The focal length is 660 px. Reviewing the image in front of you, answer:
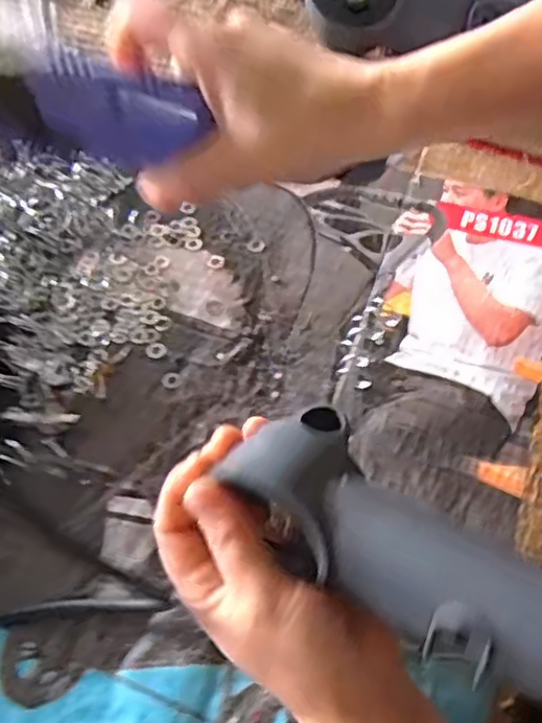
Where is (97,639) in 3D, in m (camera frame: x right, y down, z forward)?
(-0.081, 0.139, 0.339)

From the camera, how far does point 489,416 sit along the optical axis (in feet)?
1.194

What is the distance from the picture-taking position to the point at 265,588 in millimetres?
260

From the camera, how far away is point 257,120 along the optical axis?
301mm

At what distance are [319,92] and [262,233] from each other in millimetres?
157

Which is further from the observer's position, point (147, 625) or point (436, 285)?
point (436, 285)

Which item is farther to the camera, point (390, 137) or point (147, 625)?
point (147, 625)

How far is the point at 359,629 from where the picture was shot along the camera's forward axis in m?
0.265

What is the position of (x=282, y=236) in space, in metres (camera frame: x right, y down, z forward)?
(0.013, -0.079, 0.445)

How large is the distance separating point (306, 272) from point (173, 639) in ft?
0.760

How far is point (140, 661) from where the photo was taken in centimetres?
32.9

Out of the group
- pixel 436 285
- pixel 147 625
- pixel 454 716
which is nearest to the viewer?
pixel 454 716

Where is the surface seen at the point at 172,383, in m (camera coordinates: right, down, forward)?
(-0.051, 0.015, 0.402)

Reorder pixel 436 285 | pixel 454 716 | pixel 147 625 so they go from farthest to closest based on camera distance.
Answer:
pixel 436 285
pixel 147 625
pixel 454 716

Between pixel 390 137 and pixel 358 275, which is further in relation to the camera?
pixel 358 275

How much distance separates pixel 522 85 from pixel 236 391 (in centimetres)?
22.2

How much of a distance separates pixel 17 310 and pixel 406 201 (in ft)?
0.820

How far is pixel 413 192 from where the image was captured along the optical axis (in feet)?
1.478

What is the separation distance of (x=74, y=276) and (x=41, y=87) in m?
0.167

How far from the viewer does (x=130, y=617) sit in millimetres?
342

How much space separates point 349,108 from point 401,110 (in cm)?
2.3

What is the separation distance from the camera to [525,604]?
225mm

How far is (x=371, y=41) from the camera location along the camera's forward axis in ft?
1.559
